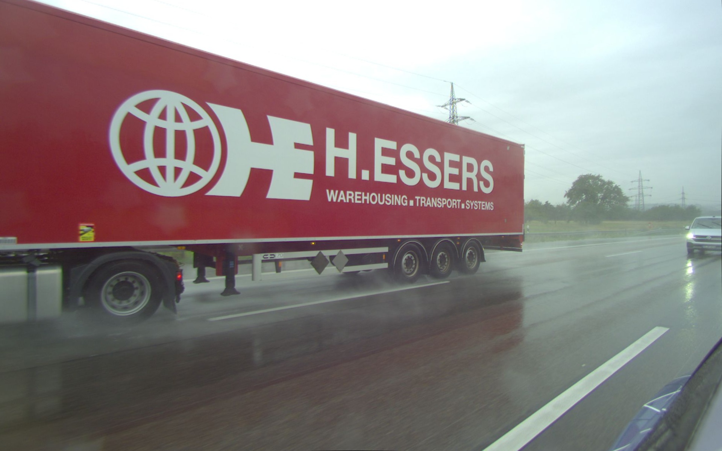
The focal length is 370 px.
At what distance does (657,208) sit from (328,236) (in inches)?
228

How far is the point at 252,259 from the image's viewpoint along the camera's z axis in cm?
886

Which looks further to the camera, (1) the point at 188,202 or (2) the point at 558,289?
(2) the point at 558,289

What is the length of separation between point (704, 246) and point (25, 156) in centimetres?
2599

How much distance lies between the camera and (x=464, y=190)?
10188mm

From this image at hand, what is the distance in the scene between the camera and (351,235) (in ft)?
25.0

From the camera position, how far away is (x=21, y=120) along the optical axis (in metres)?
4.43

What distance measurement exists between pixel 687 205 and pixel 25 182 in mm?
6164

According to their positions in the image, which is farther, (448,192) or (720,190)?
(448,192)

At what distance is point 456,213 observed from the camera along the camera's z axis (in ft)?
31.9

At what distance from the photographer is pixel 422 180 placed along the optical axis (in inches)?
358

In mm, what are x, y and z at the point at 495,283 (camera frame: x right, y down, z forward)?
(3236, 1399, 8696)

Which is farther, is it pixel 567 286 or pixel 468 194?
pixel 468 194

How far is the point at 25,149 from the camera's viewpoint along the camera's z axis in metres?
4.47

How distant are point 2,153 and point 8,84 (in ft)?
2.58

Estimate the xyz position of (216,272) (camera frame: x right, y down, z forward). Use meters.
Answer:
(-2.25, 0.79, 6.03)

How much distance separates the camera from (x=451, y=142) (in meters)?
9.81

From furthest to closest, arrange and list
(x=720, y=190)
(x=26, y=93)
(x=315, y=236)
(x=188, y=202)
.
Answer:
1. (x=315, y=236)
2. (x=188, y=202)
3. (x=26, y=93)
4. (x=720, y=190)

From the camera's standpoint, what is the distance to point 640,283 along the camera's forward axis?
907cm

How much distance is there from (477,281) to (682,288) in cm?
461

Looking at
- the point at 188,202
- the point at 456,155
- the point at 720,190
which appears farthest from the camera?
the point at 456,155

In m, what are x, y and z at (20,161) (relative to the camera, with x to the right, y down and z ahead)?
(-3.99, -0.69, 4.44)

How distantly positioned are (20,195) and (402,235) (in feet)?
21.6
